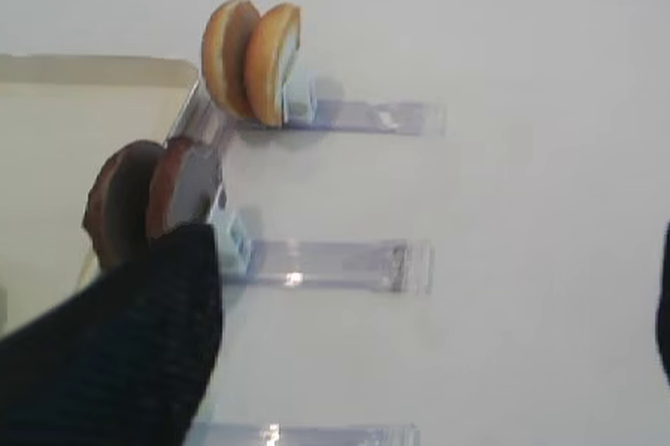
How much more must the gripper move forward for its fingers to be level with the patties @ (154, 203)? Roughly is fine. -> About 0.26 metres, forward only.
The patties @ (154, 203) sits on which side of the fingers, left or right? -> Confirmed: left.
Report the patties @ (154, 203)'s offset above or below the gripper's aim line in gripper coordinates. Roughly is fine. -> Move the gripper 0.13 metres down.
